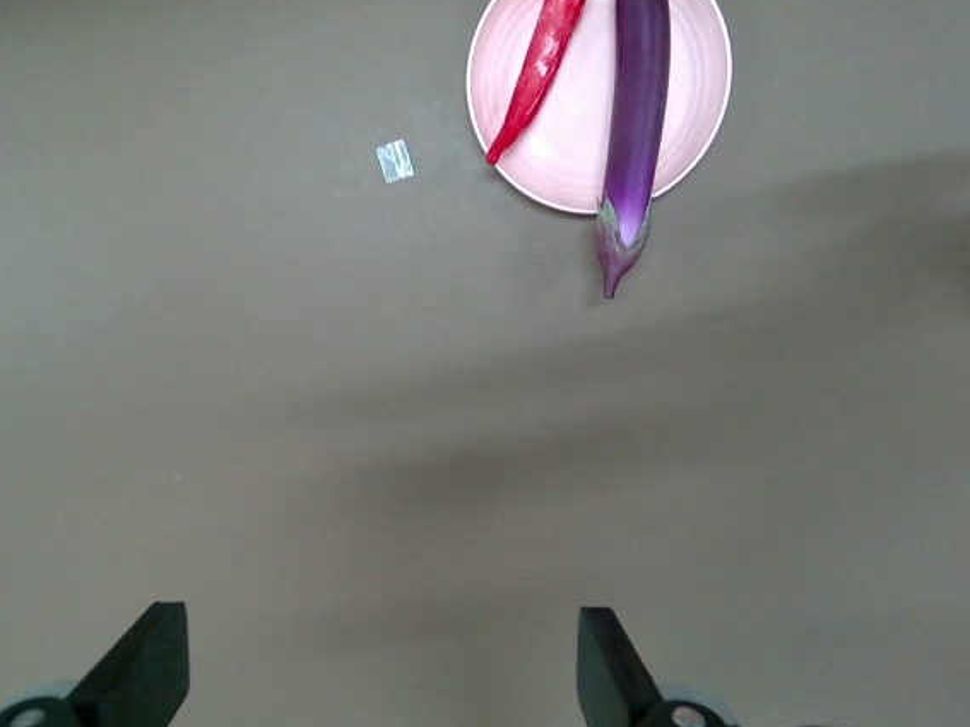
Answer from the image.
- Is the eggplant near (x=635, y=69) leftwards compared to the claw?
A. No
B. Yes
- A
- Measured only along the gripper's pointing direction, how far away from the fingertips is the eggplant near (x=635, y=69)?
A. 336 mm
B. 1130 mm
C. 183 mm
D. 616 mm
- A
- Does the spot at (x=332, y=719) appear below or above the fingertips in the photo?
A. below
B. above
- A
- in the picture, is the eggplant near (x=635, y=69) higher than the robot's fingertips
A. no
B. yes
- B
